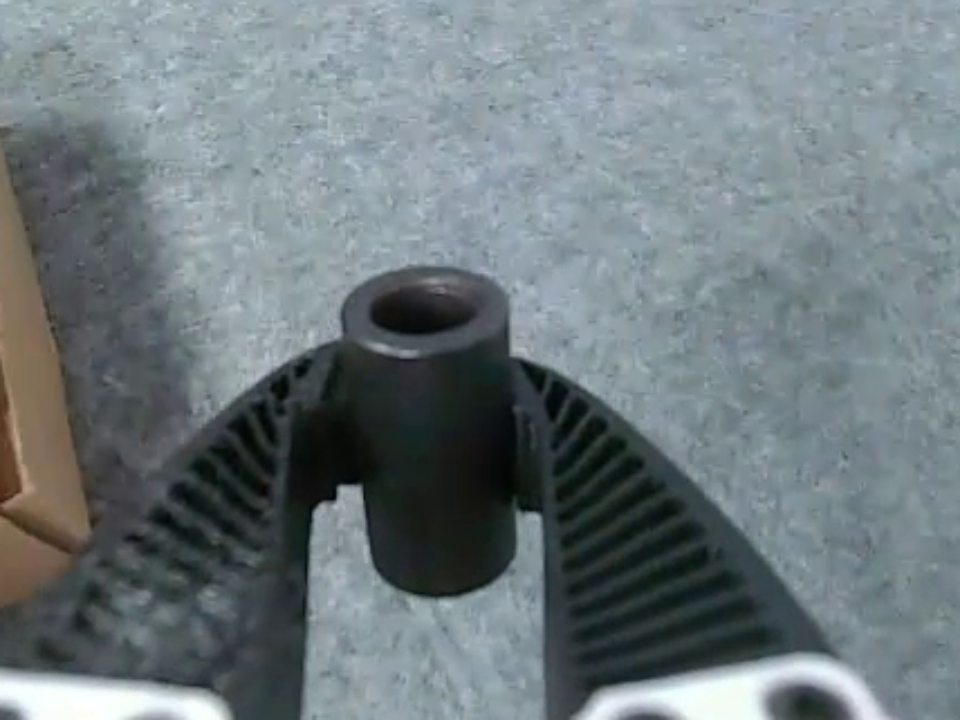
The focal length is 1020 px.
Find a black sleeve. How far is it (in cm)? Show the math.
Location: (429, 485)
Edge pixels: (419, 267), (441, 596)
Span in pixels = √((441 − 419)² + (596 − 267)²) = 330 px
True span ≈ 4.3 cm
Depth = focal length × true span ÷ span in pixels = 1020 × 4.3 ÷ 330 = 13.3 cm
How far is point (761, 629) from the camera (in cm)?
8.8
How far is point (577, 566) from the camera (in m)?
0.098
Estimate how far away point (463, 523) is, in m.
0.128
